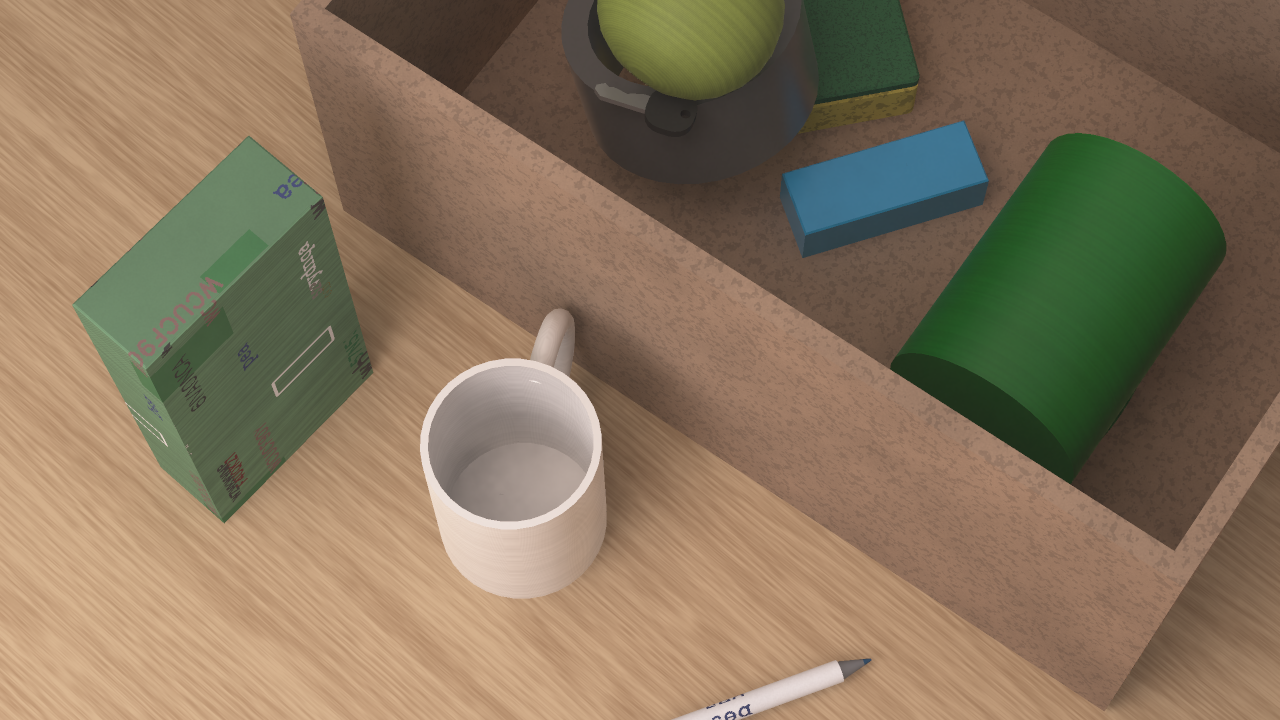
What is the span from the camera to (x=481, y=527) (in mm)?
965

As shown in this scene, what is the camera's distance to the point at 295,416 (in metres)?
1.04

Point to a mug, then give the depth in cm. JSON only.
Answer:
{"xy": [1067, 300], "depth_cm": 96.8}

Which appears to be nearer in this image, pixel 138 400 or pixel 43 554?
pixel 138 400

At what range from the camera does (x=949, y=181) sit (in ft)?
3.55

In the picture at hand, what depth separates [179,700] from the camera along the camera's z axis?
1.03 m

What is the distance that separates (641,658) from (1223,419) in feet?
0.85

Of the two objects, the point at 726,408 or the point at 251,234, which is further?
the point at 726,408

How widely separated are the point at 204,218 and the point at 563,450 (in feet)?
0.68

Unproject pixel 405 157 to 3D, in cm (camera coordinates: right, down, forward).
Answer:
(-9.1, -7.8, 100.3)

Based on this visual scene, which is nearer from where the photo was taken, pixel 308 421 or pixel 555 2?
pixel 308 421

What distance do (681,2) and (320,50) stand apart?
0.14 metres

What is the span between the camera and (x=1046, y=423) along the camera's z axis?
957mm

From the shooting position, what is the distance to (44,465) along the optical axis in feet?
3.50

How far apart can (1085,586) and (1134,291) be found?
0.397ft

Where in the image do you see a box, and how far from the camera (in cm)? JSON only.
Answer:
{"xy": [231, 328], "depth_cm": 93.4}

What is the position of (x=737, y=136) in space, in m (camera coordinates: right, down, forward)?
(0.039, -0.089, 1.029)

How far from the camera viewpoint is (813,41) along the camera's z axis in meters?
1.10

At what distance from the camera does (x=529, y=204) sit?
95.9 centimetres
